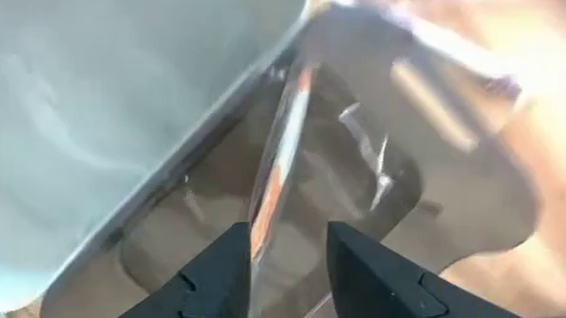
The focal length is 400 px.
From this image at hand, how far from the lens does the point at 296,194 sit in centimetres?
24.9

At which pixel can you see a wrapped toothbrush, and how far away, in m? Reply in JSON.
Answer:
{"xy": [280, 154], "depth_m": 0.245}

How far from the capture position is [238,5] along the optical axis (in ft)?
0.76

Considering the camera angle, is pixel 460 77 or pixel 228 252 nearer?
pixel 228 252

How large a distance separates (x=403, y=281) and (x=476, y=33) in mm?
230

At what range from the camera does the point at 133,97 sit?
0.748 ft

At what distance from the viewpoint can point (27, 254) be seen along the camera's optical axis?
0.21 m

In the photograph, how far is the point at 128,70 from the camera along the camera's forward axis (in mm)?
226

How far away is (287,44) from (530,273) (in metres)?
0.24

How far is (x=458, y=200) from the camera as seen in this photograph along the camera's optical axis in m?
0.27

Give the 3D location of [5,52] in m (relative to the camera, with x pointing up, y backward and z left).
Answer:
(0.059, -0.216, 0.154)

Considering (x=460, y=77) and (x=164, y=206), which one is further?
(x=460, y=77)

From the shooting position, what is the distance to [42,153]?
0.732ft

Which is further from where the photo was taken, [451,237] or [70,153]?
[451,237]

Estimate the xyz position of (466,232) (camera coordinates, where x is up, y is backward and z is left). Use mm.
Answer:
(-49, -270, -121)

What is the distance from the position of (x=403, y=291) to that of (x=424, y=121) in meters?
0.21

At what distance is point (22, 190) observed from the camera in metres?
0.22

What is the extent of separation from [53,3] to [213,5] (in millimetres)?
88
